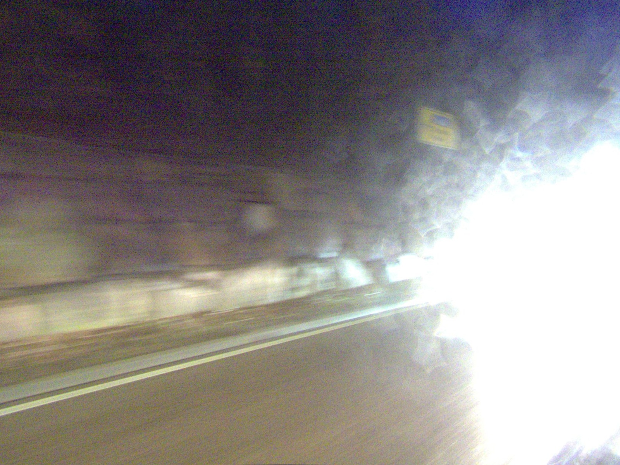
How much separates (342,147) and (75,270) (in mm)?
11231

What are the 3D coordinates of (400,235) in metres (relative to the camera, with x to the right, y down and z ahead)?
(2.20, 0.07, 9.55)

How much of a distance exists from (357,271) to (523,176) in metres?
22.9

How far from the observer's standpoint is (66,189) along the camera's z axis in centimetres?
465

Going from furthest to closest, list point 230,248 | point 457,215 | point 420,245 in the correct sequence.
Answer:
point 457,215
point 420,245
point 230,248

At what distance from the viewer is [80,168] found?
4.81 metres

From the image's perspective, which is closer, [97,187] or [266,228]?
[97,187]

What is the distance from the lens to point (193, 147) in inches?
385

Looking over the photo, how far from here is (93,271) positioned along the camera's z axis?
15.8 ft

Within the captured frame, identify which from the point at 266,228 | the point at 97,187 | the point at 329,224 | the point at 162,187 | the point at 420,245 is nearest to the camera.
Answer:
the point at 97,187

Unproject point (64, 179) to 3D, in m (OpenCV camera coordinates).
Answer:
(-3.09, -0.64, 4.63)

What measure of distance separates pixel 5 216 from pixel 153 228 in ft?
5.76

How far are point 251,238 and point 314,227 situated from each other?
58.9 inches

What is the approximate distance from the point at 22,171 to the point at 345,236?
5695mm

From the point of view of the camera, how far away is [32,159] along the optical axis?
439cm

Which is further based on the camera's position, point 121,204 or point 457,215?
point 457,215

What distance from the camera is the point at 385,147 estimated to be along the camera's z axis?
17794mm

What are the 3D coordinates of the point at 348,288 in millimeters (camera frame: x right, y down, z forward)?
(778, 1099, 7890)

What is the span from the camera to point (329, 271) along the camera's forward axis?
7.79m

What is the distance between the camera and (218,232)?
20.0ft

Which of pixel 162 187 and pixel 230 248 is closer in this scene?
pixel 162 187

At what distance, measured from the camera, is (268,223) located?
6852mm

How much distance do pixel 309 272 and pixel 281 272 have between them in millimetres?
631
